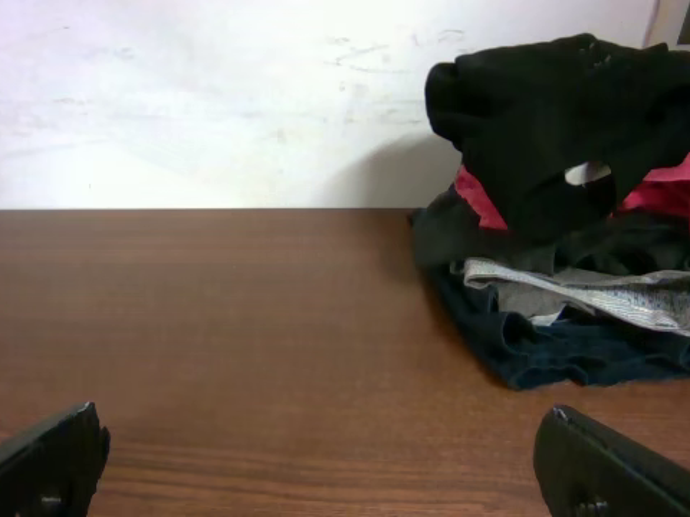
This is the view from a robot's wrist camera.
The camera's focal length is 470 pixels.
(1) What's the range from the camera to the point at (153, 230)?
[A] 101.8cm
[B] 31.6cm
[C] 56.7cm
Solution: C
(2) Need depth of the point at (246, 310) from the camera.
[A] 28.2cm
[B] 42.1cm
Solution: B
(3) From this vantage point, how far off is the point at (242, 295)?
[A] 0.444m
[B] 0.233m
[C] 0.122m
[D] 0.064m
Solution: A
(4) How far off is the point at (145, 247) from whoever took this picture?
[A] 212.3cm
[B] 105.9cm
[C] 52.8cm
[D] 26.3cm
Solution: C
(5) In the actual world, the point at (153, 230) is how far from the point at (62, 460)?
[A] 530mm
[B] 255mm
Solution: A
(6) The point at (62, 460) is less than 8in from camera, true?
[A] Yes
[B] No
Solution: A
